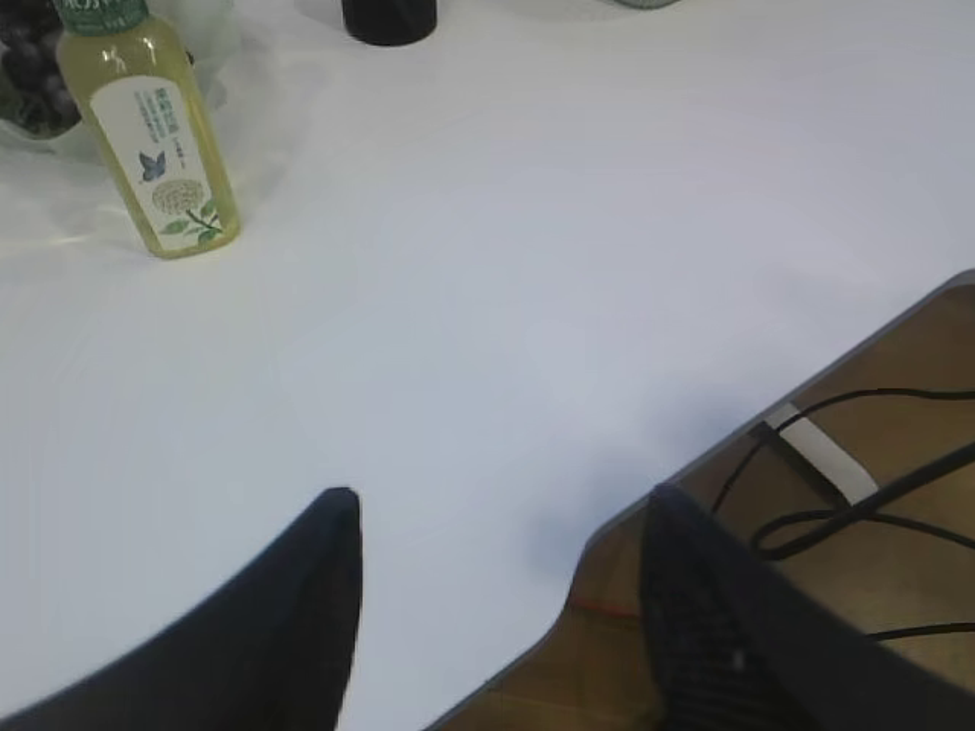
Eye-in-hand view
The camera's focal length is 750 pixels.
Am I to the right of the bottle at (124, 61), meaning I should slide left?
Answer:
Yes.
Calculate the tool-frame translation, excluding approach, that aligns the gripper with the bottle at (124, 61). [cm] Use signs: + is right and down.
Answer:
(-18.5, -6.7)
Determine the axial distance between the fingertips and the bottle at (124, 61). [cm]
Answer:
29.8
